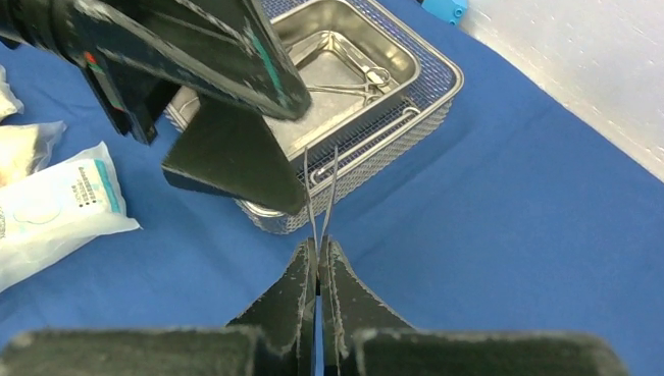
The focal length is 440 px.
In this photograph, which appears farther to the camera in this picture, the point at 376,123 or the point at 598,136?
the point at 598,136

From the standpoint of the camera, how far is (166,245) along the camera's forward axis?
1.302 ft

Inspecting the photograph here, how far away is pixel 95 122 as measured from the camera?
1.502 feet

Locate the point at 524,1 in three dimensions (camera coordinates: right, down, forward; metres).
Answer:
(0.219, -0.212, 0.508)

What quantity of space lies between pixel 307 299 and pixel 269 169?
139mm

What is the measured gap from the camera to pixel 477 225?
0.43 metres

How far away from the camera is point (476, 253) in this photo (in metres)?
0.41

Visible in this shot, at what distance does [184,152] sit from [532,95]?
42.9 centimetres

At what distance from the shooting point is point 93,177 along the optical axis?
38.6cm

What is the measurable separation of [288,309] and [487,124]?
450 mm

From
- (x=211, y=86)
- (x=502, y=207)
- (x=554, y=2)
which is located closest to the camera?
(x=211, y=86)

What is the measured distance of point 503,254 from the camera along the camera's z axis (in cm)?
41.3

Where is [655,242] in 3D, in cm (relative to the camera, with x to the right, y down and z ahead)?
(31.3, 5.3, 42.8)

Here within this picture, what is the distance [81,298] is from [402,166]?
320mm

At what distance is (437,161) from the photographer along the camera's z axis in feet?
1.51

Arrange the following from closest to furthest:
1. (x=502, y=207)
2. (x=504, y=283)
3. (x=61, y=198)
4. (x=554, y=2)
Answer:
(x=61, y=198), (x=504, y=283), (x=502, y=207), (x=554, y=2)

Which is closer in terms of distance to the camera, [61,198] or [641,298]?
[61,198]

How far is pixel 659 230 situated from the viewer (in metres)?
0.43

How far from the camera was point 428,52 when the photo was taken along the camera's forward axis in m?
0.45

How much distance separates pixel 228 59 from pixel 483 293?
323 millimetres

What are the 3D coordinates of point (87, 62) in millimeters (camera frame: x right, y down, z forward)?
(-96, -49, 172)

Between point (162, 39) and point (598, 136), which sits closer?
point (162, 39)

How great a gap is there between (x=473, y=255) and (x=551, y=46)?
0.897 ft
